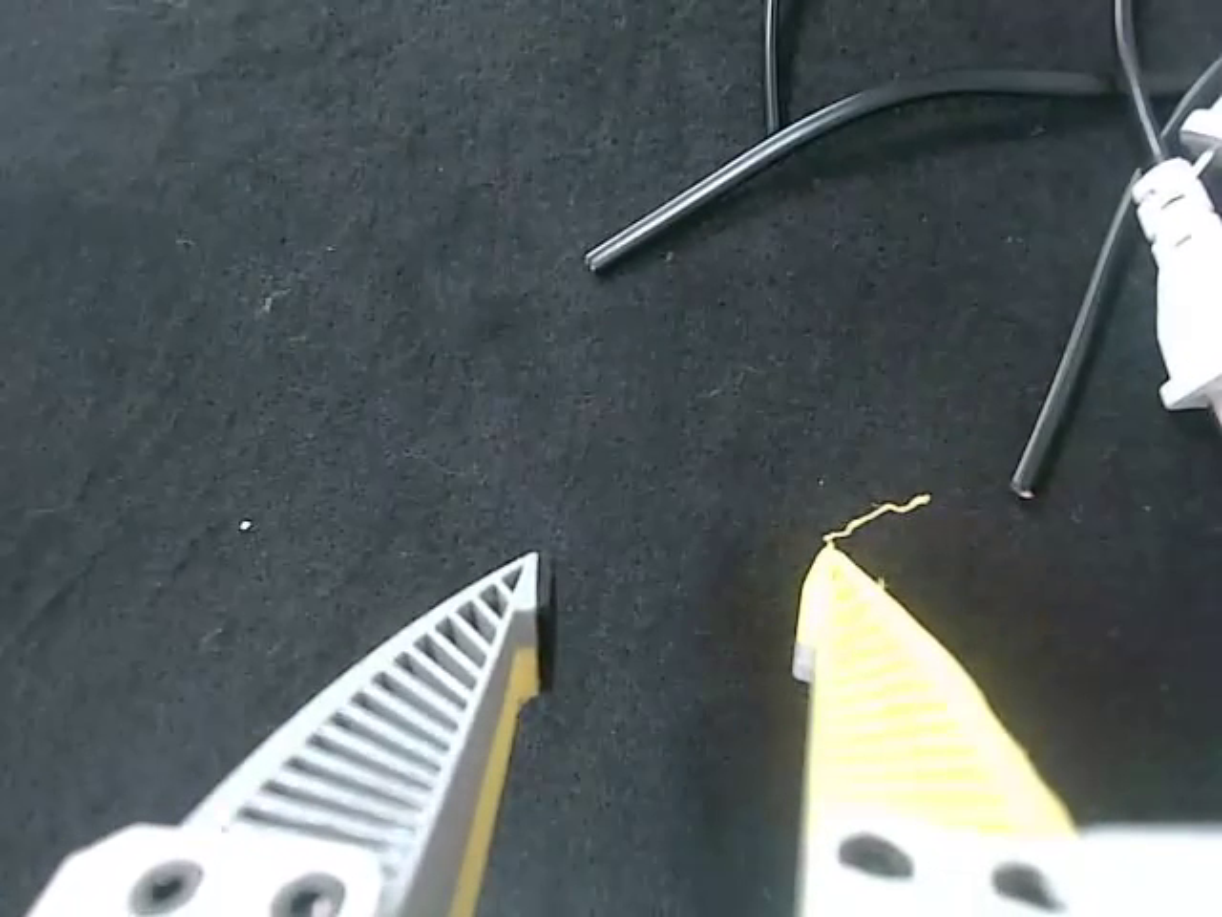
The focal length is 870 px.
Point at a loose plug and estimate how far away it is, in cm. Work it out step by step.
Position in the image: (1182, 314)
Edge pixels: (1170, 161), (1204, 407)
Span in pixels = √((1204 − 1170)² + (407 − 161)²) = 248 px
Real span ≈ 4.1 cm
Depth = focal length × real span / span in pixels = 870 × 4.1 / 248 = 14.4 cm
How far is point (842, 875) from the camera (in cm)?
7.3
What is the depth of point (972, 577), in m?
0.143
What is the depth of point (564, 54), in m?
0.190
